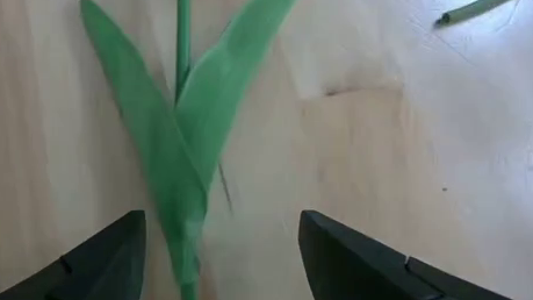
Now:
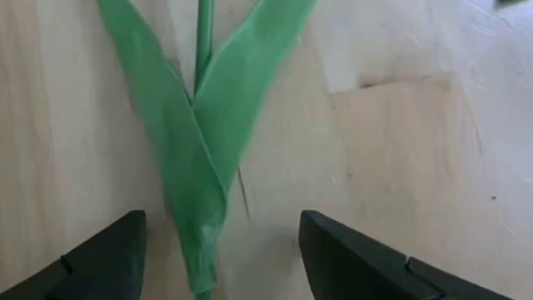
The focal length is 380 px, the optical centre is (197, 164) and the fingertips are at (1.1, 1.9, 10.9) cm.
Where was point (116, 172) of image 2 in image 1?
[104, 174]
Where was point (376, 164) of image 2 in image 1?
[344, 164]
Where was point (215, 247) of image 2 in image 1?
[199, 241]
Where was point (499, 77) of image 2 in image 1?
[443, 87]
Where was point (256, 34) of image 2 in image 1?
[229, 51]
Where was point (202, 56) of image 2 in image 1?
[182, 70]
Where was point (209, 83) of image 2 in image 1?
[191, 91]
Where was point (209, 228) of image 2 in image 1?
[192, 223]
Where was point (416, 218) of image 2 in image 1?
[382, 211]
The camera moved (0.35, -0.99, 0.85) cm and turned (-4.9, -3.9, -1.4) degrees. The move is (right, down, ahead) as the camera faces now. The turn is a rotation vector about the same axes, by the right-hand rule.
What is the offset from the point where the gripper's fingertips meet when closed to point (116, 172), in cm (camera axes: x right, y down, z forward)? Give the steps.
In image 1: (104, 174)
Lens distortion: small
With the camera's turn undone = (104, 174) rotated by (4.9, 3.9, 1.4) degrees = (131, 140)
Disparity in y = 140 - 172 = -32 px
Pixels from centre = 140 - 164 = -24 px
Depth = (focal length · move down - pixels from centre · move ahead) / disparity = (380 · (-0.99) - (-24) · 0.85) / (-32) = (-376.2 - (-20.4)) / (-32) = -355.8 / (-32) = 11.1 cm
Right of the camera = (x - centre x) · depth / focal length = (116 - 197) · 11.1 / 380 = -2.4 cm
Down from the camera = (y - centre y) · depth / focal length = (172 - 164) · 11.1 / 380 = 0.2 cm
Offset = (right, down, depth) - fingertips = (-2.4, 0.2, 11.1) - (1.1, 1.9, 10.9) = (-3.5, -1.7, 0.2) cm
Between the fingers? maybe
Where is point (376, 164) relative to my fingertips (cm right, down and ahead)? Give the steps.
In image 1: (344, 164)
Lens distortion: small
With the camera's turn undone = (344, 164) rotated by (4.9, 3.9, 1.4) degrees = (376, 135)
Disparity in y = 135 - 164 = -29 px
Pixels from centre = 135 - 164 = -29 px
Depth = (focal length · move down - pixels from centre · move ahead) / disparity = (380 · (-0.99) - (-29) · 0.85) / (-29) = (-376.2 - (-24.65)) / (-29) = -351.55 / (-29) = 12.1 cm
Right of the camera = (x - centre x) · depth / focal length = (376 - 197) · 12.1 / 380 = 5.7 cm
Down from the camera = (y - centre y) · depth / focal length = (164 - 164) · 12.1 / 380 = 0.0 cm
Offset = (right, down, depth) - fingertips = (5.7, 0.0, 12.1) - (1.1, 1.9, 10.9) = (4.6, -1.9, 1.2) cm
Between the fingers? no
